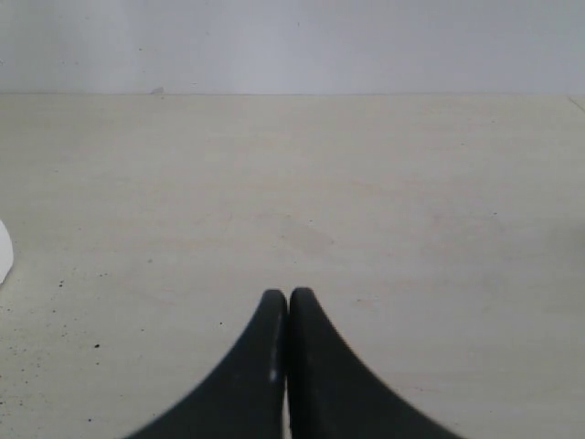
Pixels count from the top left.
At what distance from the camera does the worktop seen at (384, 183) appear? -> 481 millimetres
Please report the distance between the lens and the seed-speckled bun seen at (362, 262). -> I don't see the seed-speckled bun anywhere in the frame.
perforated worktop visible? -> no
